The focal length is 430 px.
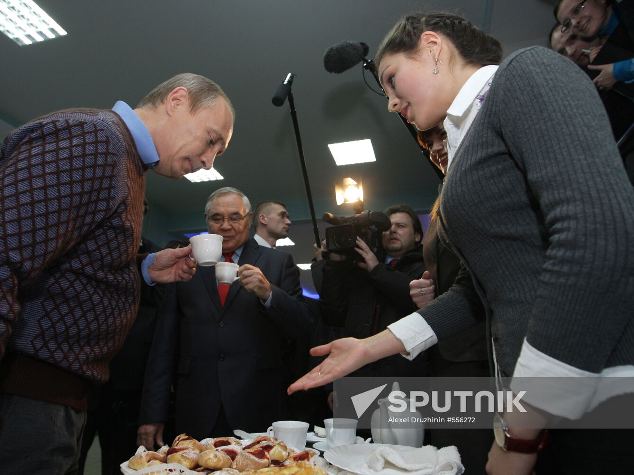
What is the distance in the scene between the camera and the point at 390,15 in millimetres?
3224

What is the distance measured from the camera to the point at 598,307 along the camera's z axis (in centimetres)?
47

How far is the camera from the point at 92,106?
4.33 m

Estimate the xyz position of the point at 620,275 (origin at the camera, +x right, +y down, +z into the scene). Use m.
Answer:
(0.33, 0.04, 0.47)

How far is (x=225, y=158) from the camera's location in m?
5.44

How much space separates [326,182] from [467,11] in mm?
3267

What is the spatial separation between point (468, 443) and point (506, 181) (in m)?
0.76

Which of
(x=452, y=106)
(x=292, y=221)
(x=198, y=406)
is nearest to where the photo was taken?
(x=452, y=106)

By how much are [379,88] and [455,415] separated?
3.53 metres

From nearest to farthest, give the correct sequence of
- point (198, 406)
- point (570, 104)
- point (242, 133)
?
1. point (570, 104)
2. point (198, 406)
3. point (242, 133)

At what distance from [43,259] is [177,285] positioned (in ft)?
4.05

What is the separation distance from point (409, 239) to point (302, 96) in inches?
92.6

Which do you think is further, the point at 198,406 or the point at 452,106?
the point at 198,406

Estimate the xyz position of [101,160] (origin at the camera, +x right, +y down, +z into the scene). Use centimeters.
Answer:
(-44, -16, 88)

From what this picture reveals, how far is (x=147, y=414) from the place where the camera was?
5.76 feet

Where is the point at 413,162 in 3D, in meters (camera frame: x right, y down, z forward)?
(1.25, -0.97, 5.53)

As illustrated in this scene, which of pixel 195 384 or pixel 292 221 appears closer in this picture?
pixel 195 384

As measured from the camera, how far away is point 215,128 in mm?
1336

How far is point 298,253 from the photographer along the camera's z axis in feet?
28.6

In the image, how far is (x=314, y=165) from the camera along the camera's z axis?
220 inches

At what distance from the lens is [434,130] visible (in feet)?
4.75

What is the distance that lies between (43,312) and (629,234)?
97 cm

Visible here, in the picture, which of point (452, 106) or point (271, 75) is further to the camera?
point (271, 75)
